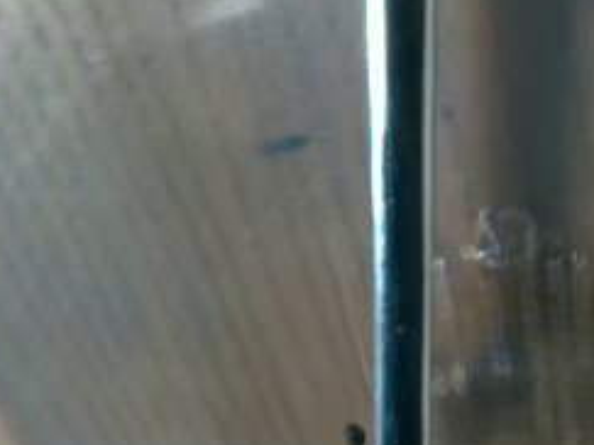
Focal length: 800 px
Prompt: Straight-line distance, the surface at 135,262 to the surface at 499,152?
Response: Roughly 47 mm.

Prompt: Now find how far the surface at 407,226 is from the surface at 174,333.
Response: Roughly 37 mm.

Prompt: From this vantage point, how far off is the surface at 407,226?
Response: Roughly 89 mm.

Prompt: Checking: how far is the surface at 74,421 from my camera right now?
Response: Roughly 120 mm.

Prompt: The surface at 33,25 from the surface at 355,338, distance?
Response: Roughly 51 mm.

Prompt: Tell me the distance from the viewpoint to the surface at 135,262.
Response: Roughly 102 mm.

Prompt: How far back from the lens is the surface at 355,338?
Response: Roughly 101 mm.

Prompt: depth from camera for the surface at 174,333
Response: Roughly 107 mm.

